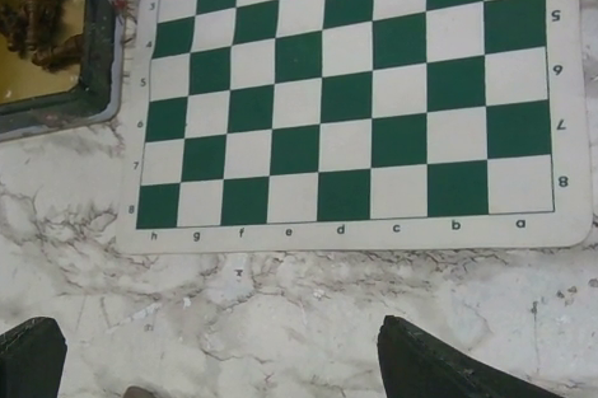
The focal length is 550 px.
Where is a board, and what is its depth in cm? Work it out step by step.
Location: (355, 106)
Opposite edges: (125, 101), (583, 101)
Apparent span = 583 - 125 = 458 px
Physical span ~ 34.0 cm
Depth = focal length * physical span / apparent span = 550 * 34.0 / 458 = 40.8 cm
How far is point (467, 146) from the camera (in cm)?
36.1
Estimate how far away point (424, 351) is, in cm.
11.3
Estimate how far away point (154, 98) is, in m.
0.46
